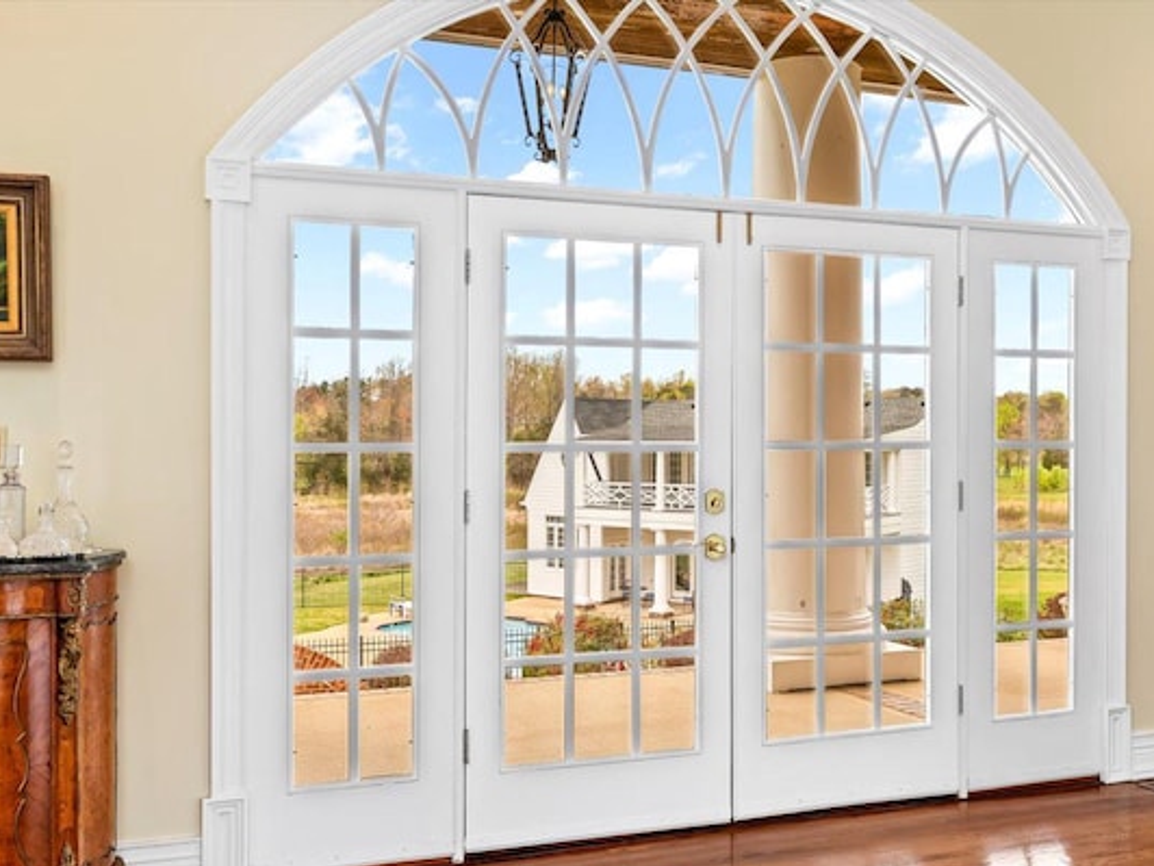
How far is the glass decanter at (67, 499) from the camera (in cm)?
332.6
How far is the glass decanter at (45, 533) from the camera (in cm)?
320.3
